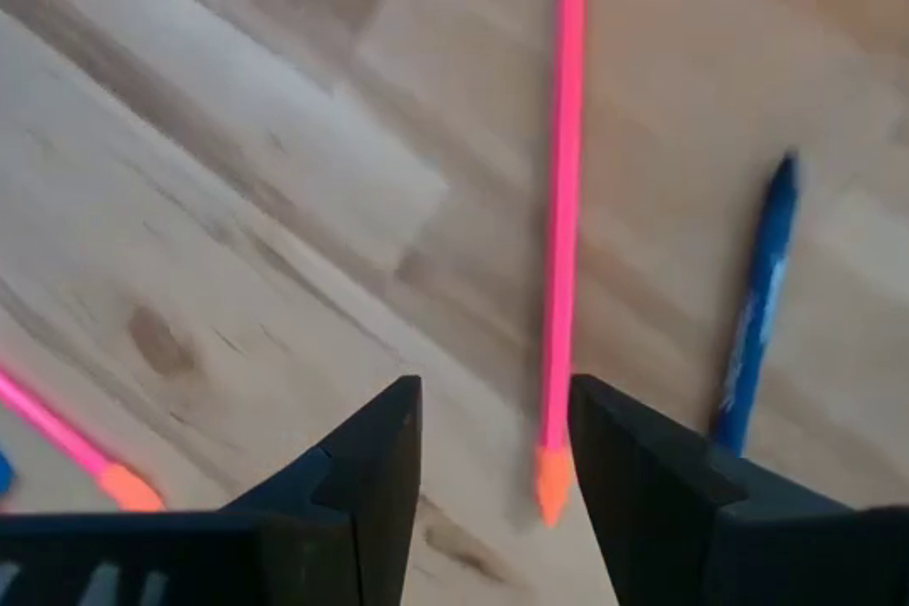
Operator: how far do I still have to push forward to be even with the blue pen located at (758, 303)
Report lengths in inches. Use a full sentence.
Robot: Along the gripper's pointing direction, the blue pen located at (758, 303) lies ahead of the fingertips by 1.7 inches.
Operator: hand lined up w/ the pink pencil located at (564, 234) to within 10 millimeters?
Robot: No.
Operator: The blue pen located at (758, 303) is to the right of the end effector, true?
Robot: Yes.
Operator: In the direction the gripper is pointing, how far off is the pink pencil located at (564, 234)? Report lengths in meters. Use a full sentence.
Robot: The approach-axis offset between the TCP and the pink pencil located at (564, 234) is 0.060 meters.
